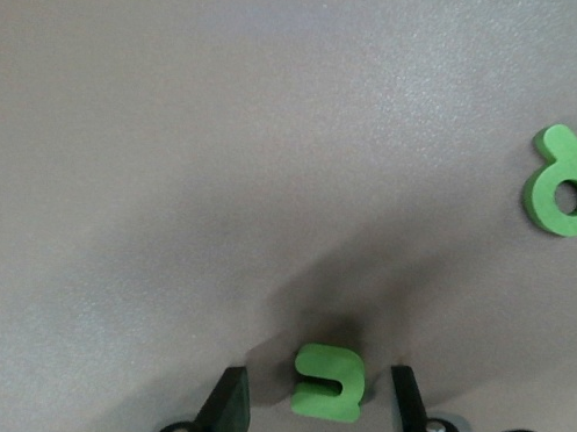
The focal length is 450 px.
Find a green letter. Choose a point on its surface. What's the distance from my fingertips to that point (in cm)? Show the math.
Where the fingertips would meet: at (318, 387), depth: about 16.4 cm
Green letter: at (352, 383), depth: about 14.9 cm
Forward = object depth - fingertip depth = 14.9 - 16.4 = -1.5 cm
Right of the fingertips: about 1.2 cm
Down from the fingertips: about -0.6 cm
Straight-line distance = sqrt(forward^2 + right^2 + down^2) = sqrt((-1.5)^2 + 1.2^2 + (-0.6)^2) = 2.0 cm
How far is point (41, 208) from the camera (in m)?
0.15
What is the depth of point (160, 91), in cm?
14.7
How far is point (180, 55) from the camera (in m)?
0.14
